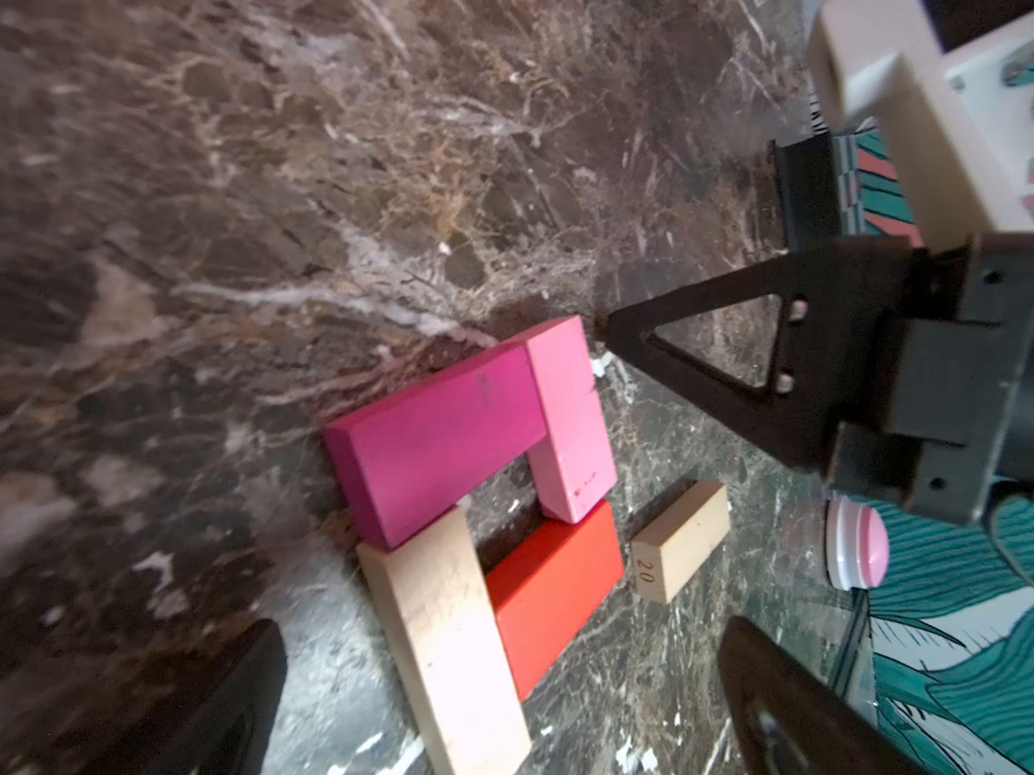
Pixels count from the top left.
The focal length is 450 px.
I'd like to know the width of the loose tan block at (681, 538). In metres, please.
0.034 metres
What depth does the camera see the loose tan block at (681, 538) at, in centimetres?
20.2 centimetres
